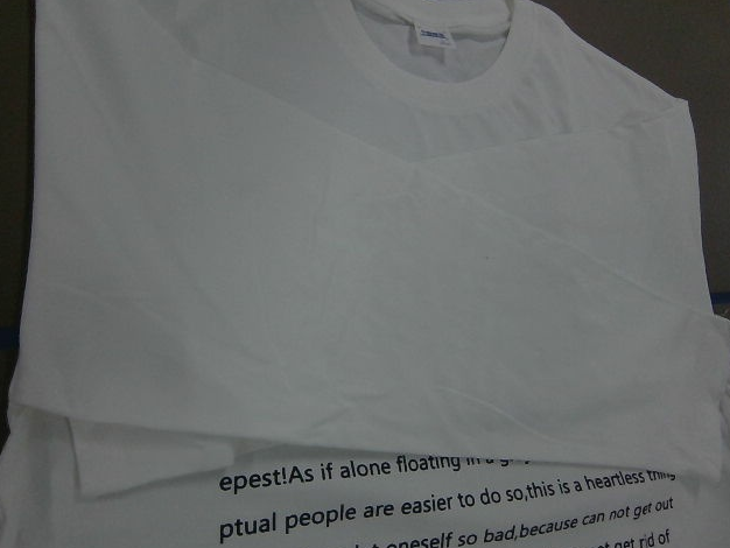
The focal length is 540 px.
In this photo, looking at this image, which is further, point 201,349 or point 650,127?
point 650,127

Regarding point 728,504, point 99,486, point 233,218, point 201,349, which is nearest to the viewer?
point 99,486

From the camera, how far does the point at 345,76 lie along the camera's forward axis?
36.8 cm

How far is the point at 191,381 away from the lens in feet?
0.90

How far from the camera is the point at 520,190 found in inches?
15.78

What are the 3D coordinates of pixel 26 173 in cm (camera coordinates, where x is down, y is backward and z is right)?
(-5.1, -27.5, -17.2)

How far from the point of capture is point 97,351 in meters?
0.26

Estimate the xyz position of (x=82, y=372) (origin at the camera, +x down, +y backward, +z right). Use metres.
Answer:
(0.047, -0.257, -0.134)

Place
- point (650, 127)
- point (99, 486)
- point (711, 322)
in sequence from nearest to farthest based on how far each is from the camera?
1. point (99, 486)
2. point (711, 322)
3. point (650, 127)

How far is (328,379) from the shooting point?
1.003ft

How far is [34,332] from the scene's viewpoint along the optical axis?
0.25 meters

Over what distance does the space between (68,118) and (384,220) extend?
0.614 feet

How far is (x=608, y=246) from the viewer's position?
0.42m

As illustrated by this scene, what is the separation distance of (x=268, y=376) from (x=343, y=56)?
221 mm

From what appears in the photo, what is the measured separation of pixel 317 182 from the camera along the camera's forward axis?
338 mm

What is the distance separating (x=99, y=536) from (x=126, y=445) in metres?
0.04

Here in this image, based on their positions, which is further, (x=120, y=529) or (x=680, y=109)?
(x=680, y=109)

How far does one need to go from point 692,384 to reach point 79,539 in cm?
41.9

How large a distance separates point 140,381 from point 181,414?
0.084 feet

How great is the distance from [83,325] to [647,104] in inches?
19.17

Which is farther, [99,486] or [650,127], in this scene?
[650,127]

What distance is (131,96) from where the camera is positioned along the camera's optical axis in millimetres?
306

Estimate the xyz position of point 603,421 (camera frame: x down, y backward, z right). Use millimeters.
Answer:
(103, -376, 166)
